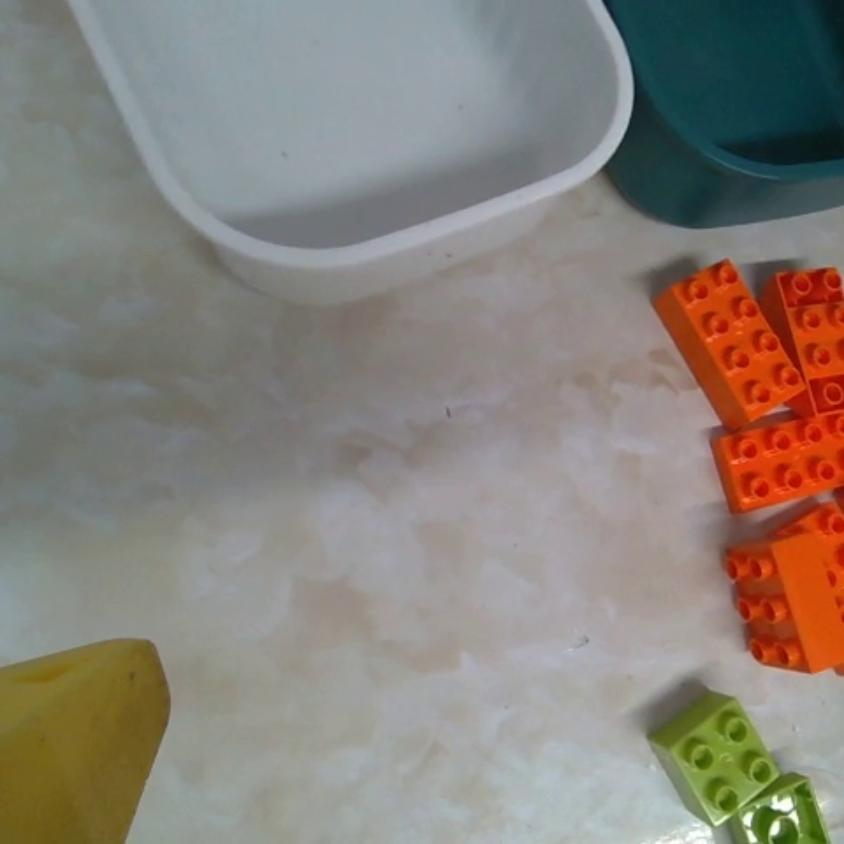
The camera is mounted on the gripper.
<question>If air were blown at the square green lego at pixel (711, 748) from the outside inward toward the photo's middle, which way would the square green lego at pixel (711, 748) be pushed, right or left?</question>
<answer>Left.</answer>
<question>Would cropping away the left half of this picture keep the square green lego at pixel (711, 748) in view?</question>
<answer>Yes.</answer>
